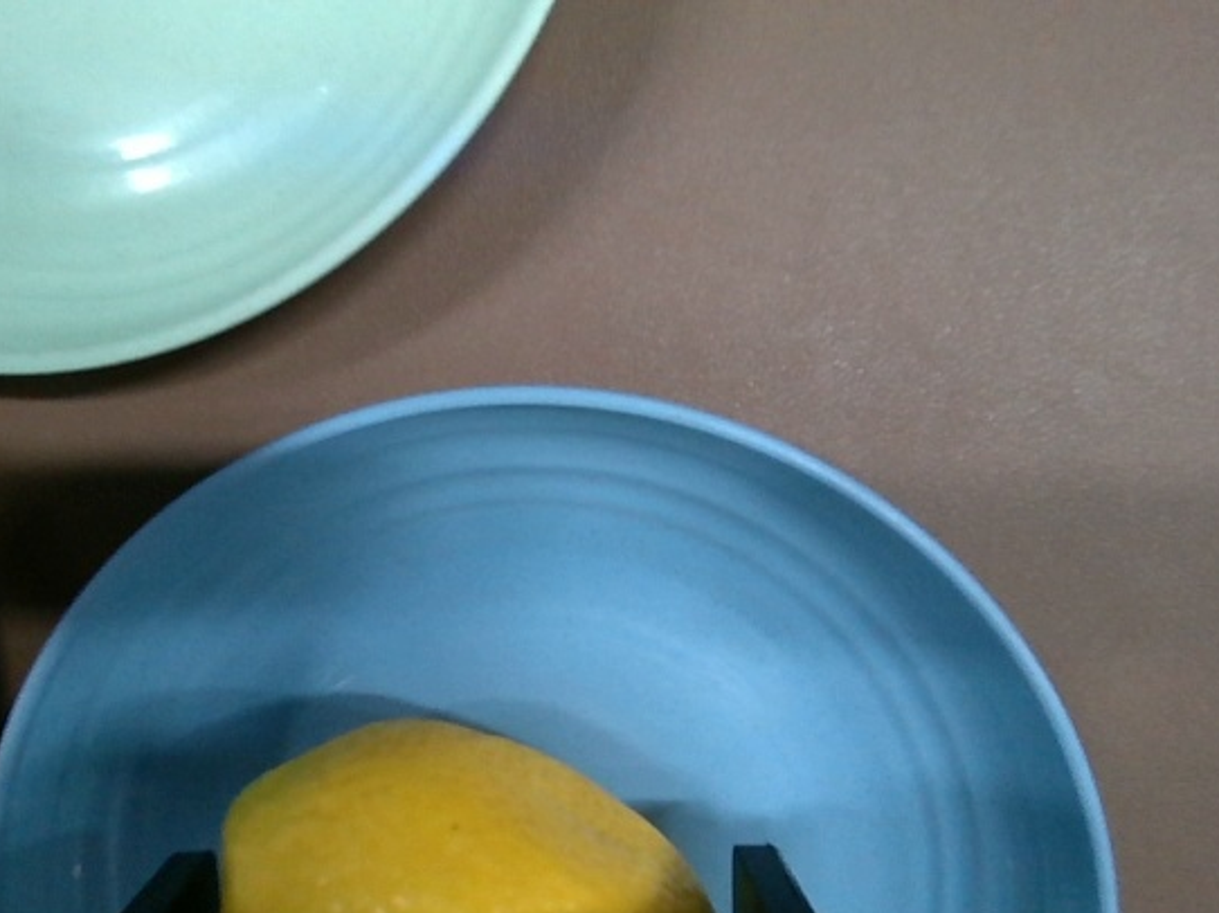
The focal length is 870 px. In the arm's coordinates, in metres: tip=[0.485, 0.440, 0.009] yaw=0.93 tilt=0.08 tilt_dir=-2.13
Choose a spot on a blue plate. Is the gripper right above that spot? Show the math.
Blue plate: at (711, 585)
Where the gripper would land: (479, 860)
Offset right in the image ≈ 0.042 m
Offset up in the image ≈ 0.052 m
Image right, in the arm's axes = (cos(yaw), sin(yaw)) = (cos(0.93), sin(0.93)) = (0.598, 0.802)
Image up, in the arm's axes = (-sin(yaw), cos(yaw)) = (-0.802, 0.598)
Move = offset right × image right + offset up × image up = 0.042 × (0.598, 0.802) + 0.052 × (-0.802, 0.598) = (-0.017, 0.065) m
New position = tip + move = (0.485, 0.440) + (-0.017, 0.065) = (0.468, 0.505) m
Length of the move = √((-0.017)² + 0.065²) = 0.067 m
Lined up (within 0.02 m)? 0.067 ≥ 0.02, so no
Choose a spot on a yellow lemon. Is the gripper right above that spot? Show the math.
Yellow lemon: at (477, 902)
Where the gripper would land: (479, 860)
Offset right in the image ≈ 0.006 m
Offset up in the image ≈ 0.017 m, after correcting for the viewing angle (in raw pixels, the point is below the landing spot)
Image right, in the arm's axes = (cos(yaw), sin(yaw)) = (cos(0.93), sin(0.93)) = (0.598, 0.802)
Image up, in the arm's axes = (-sin(yaw), cos(yaw)) = (-0.802, 0.598)
Move = offset right × image right + offset up × image up = 0.006 × (0.598, 0.802) + 0.017 × (-0.802, 0.598) = (-0.010, 0.015) m
New position = tip + move = (0.485, 0.440) + (-0.010, 0.015) = (0.475, 0.455) m
Length of the move = √((-0.010)² + 0.015²) = 0.018 m
Lined up (within 0.02 m)? 0.018 < 0.02, so yes
